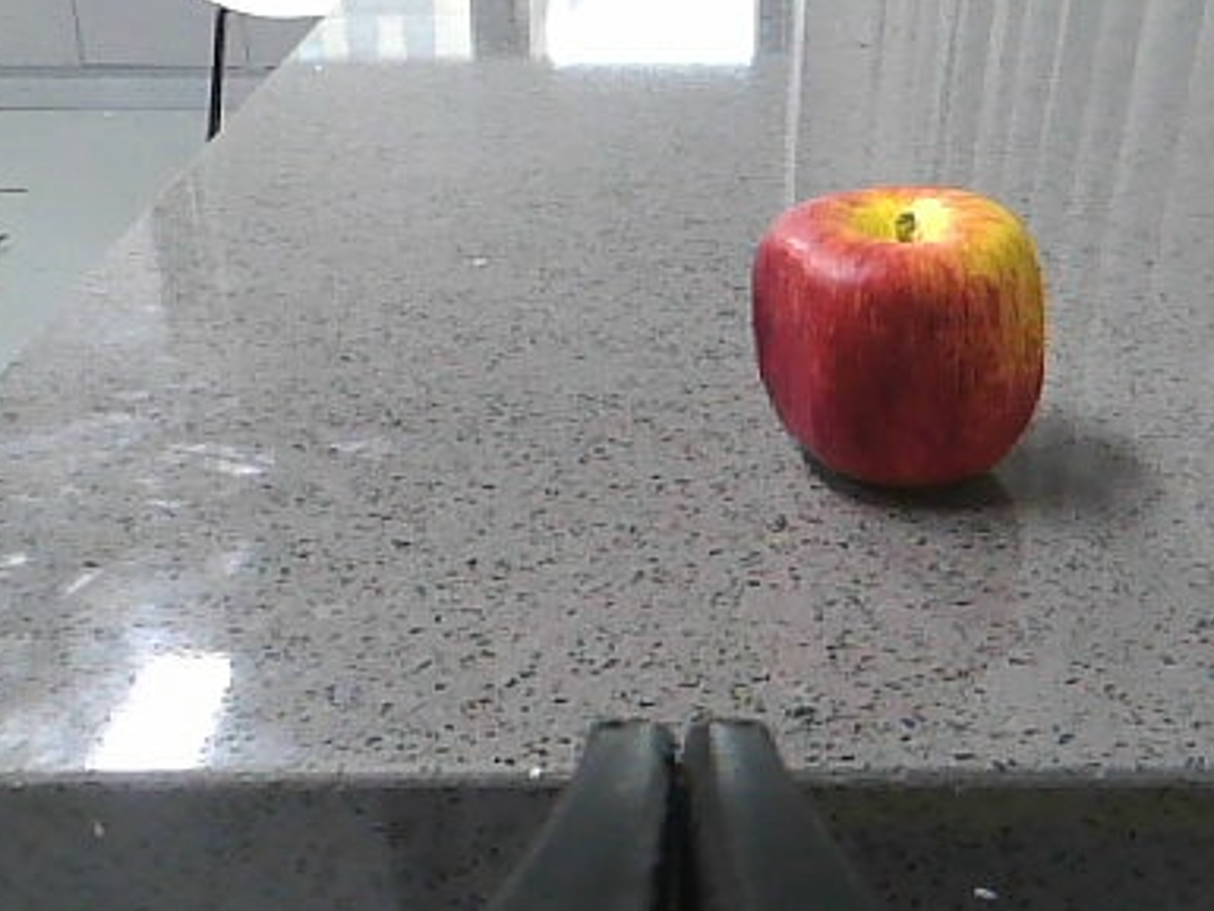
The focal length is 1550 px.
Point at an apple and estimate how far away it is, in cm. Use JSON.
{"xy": [903, 335], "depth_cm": 35.2}
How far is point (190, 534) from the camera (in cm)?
36.0
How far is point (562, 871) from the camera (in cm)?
9.3
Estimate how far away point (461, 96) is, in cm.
73.6
